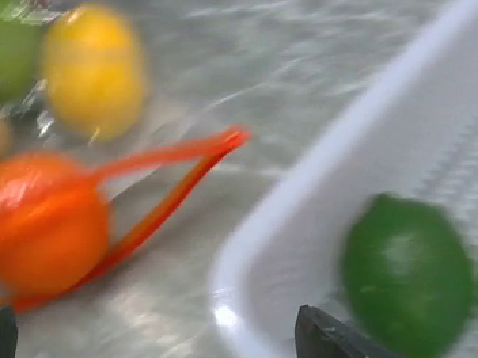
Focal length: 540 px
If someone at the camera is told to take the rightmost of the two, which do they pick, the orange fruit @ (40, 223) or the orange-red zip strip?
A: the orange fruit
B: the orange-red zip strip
B
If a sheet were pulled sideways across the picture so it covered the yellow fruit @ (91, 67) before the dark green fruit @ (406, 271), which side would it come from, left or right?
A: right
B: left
B
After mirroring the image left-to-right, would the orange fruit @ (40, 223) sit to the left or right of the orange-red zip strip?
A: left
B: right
B
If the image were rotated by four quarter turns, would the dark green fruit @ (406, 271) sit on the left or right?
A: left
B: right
B
